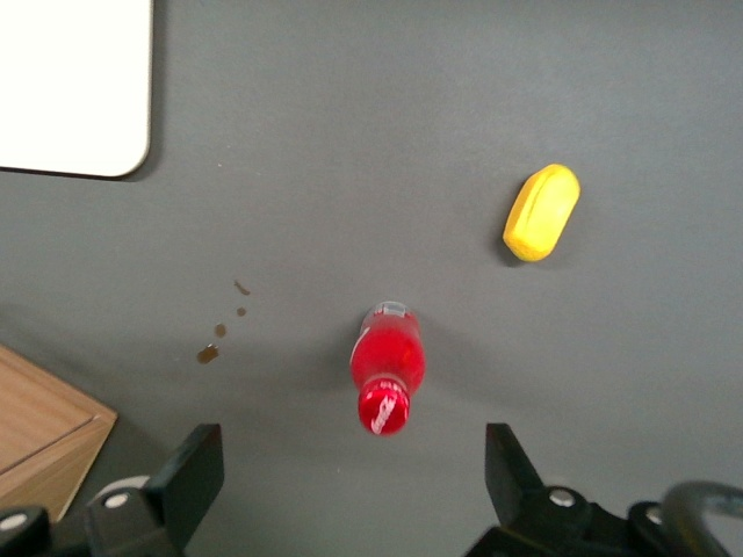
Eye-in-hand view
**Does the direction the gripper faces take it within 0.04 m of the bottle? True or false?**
True.

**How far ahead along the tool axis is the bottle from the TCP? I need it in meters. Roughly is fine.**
About 0.13 m.

